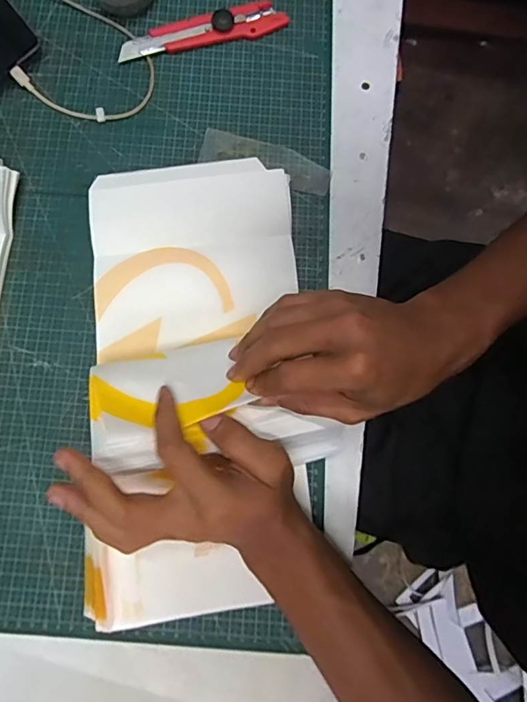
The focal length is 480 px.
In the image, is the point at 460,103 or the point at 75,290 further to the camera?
the point at 460,103

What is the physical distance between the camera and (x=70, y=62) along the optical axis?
0.419 metres

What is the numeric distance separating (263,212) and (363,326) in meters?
0.170

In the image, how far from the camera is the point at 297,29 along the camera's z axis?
0.436m

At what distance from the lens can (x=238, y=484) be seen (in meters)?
0.319

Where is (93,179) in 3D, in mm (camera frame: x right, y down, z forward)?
(-155, -160, 402)

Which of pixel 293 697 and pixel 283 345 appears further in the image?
pixel 293 697

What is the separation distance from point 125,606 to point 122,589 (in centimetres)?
1.2

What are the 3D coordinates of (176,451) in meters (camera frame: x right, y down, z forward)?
(-0.055, 0.056, 0.304)

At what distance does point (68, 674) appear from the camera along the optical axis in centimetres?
39.9

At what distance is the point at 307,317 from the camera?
30.9 centimetres

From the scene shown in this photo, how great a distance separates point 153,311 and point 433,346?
22.0 cm

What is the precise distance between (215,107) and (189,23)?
8.9 centimetres

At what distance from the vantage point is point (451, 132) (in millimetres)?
1159

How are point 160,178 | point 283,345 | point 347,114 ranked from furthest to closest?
point 347,114
point 160,178
point 283,345

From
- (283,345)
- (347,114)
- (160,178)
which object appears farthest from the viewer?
(347,114)

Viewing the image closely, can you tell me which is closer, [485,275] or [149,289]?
[485,275]

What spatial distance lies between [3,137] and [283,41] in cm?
29.1

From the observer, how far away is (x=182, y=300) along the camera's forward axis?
1.319 ft

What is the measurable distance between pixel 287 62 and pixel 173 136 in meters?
0.138

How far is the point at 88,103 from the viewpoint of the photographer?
16.37 inches

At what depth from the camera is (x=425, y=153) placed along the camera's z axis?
1143 mm

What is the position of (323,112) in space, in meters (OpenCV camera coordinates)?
(0.058, -0.236, 0.435)
